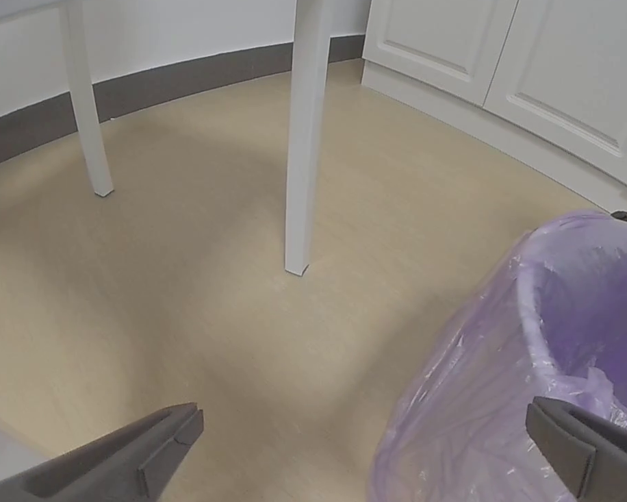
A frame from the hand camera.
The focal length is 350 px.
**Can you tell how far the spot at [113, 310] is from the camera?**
Roughly 41.4cm.

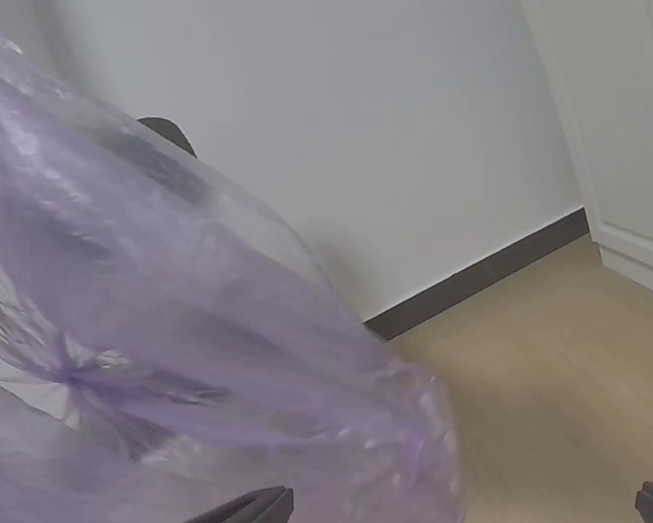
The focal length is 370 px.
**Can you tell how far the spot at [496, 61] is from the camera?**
Roughly 86.8cm.

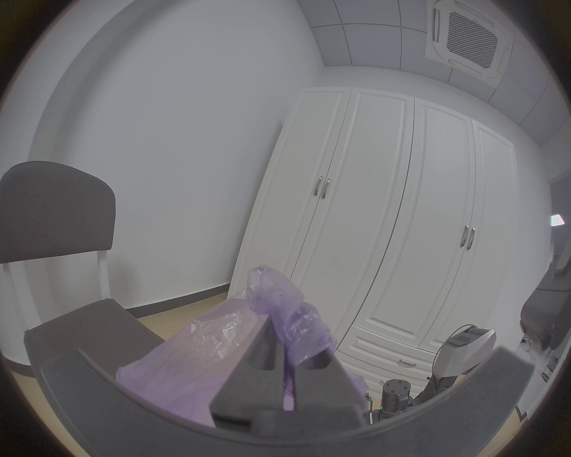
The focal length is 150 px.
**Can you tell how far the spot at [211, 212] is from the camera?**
Roughly 94.2cm.

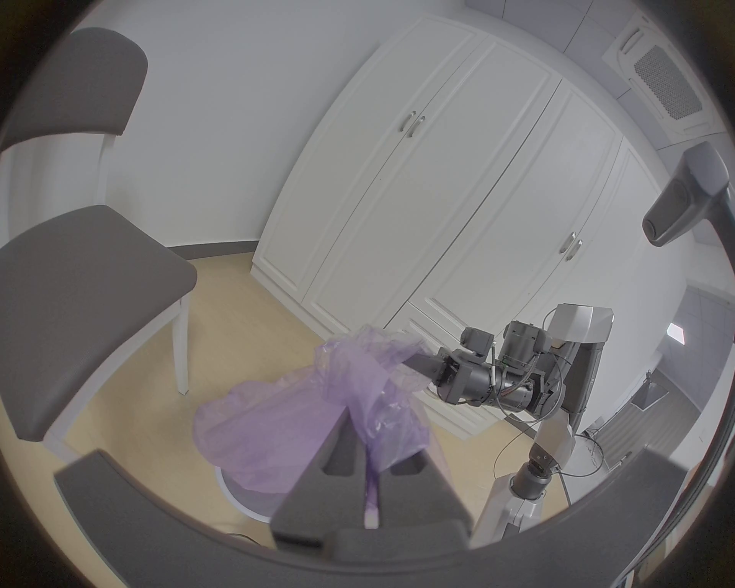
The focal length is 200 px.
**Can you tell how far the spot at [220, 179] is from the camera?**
Roughly 71.1cm.

